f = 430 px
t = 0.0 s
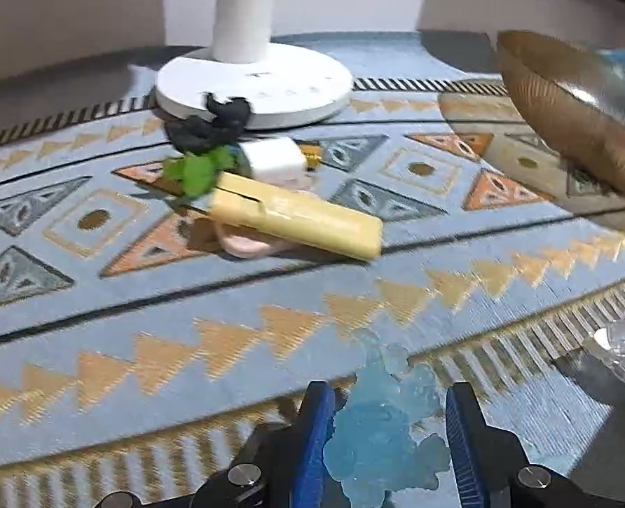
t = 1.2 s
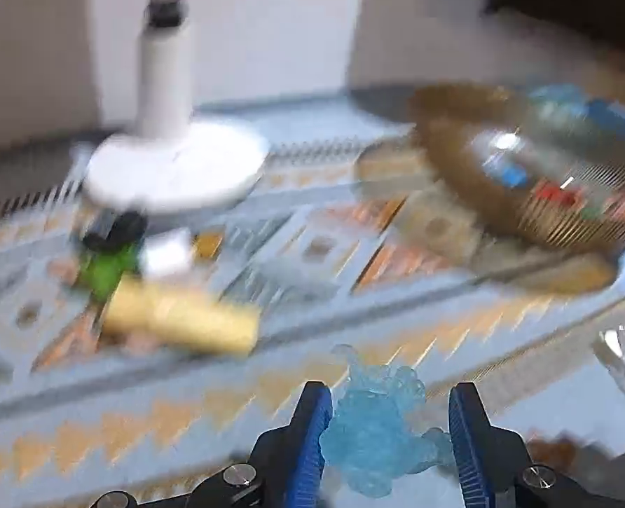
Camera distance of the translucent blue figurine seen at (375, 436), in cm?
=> 10.6 cm
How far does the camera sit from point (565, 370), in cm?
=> 22.3 cm
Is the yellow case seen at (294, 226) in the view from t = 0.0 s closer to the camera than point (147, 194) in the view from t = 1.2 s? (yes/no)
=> Yes
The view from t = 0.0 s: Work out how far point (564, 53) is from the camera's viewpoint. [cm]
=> 36.9 cm
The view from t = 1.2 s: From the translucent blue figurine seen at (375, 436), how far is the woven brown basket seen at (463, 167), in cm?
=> 21.5 cm
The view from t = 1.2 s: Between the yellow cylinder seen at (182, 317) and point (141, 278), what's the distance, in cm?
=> 4.2 cm
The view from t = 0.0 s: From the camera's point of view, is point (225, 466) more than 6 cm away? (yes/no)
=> Yes
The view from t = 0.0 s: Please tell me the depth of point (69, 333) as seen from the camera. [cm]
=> 15.9 cm
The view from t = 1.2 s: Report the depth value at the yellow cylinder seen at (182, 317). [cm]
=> 20.5 cm
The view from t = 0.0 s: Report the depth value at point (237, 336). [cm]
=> 16.6 cm
